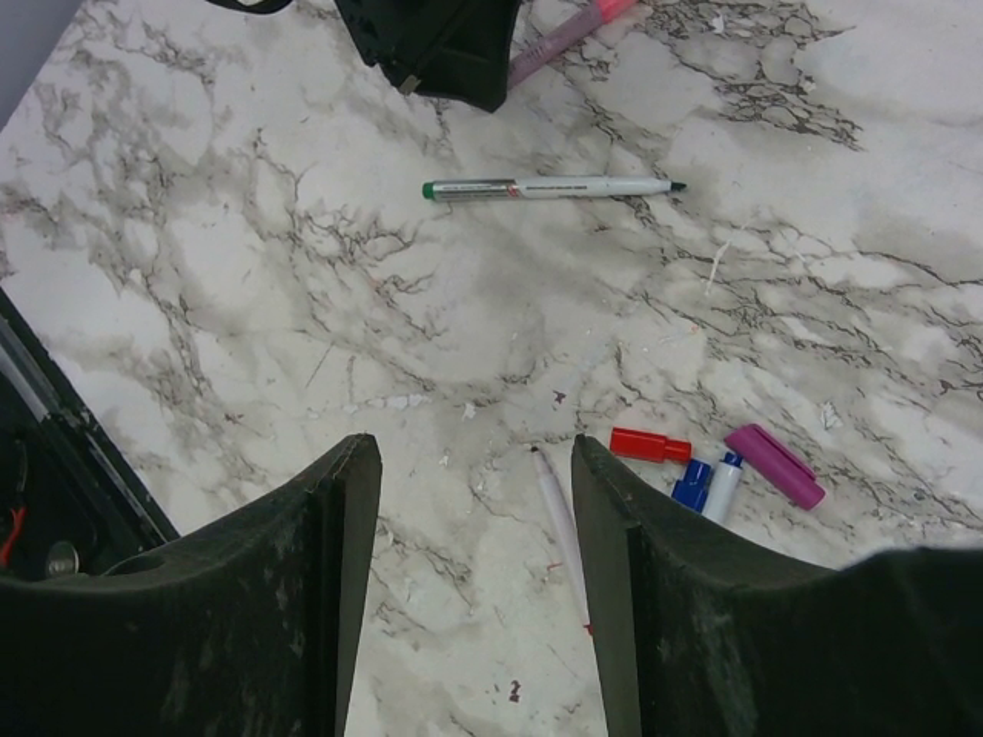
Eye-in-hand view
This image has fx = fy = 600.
(1) To tow the magenta cap near column 753, row 441 toward the nearer side edge of the picture, do you pull it left?
Solution: no
(2) Suppose the small red pen cap near column 630, row 444 was the goal and the gripper had been traveling to the right as the camera sees it. Has it overshot or stopped short?
Solution: stopped short
(3) If y increases upward from the bottom of the image, is the y of the small red pen cap near column 630, row 444 minus the y of the pink pen near column 533, row 62 negative or positive?
Solution: negative
(4) Viewed upside down, would the magenta cap near column 753, row 441 look lower in the photo than the white pen near column 538, row 188?
Solution: no
